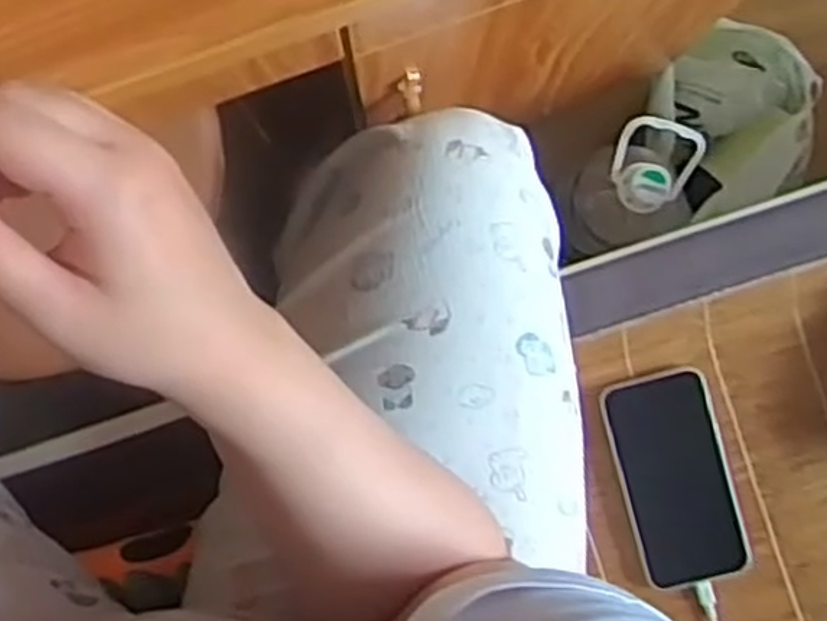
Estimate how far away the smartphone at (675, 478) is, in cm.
68.0
